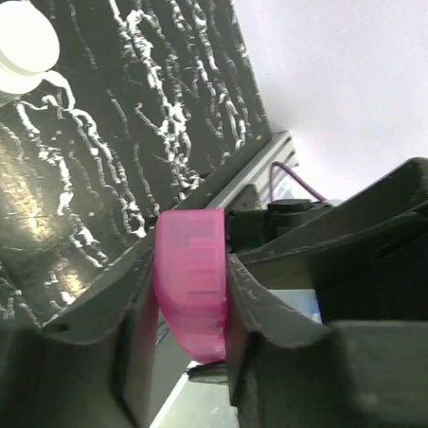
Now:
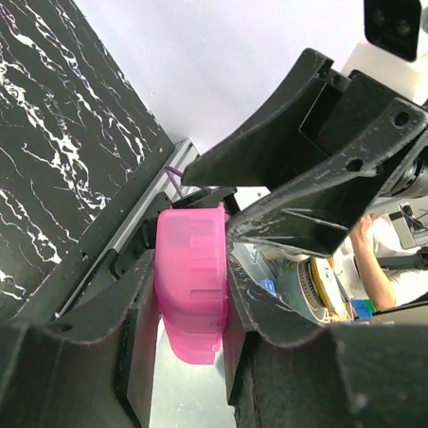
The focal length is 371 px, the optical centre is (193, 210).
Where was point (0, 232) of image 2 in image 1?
[98, 193]
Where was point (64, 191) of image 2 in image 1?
[163, 163]
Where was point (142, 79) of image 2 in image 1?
[261, 56]
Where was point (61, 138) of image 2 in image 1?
[173, 105]
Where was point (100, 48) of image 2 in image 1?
[230, 15]
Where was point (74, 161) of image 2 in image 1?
[180, 132]
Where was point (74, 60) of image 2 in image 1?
[204, 22]
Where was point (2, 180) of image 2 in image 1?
[111, 138]
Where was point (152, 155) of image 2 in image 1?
[250, 142]
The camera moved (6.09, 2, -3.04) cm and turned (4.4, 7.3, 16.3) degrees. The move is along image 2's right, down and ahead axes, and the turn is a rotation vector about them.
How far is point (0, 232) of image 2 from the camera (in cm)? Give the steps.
In image 1: (98, 193)
Lens distortion: small
Corrected for the turn = (98, 193) rotated by (-4.4, -7.3, -16.3) degrees = (49, 257)
Disparity in x = 49 - 0 = 49 px
Pixels from centre = 49 - 193 = -144 px
Depth = (focal length × move right - pixels from centre × move ahead) / disparity = (371 × 6.09 - (-144) × (-3.04)) / 49 = (2259.39 - 437.76) / 49 = 1821.63 / 49 = 37.2 cm
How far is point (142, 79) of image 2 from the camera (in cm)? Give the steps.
In image 1: (261, 56)
Lens distortion: small
Corrected for the turn = (261, 56) rotated by (-4.4, -7.3, -16.3) degrees = (172, 83)
Disparity in x = 172 - 142 = 30 px
Pixels from centre = 172 - 193 = -21 px
Depth = (focal length × move right - pixels from centre × move ahead) / disparity = (371 × 6.09 - (-21) × (-3.04)) / 30 = (2259.39 - 63.84) / 30 = 2195.55 / 30 = 73.2 cm
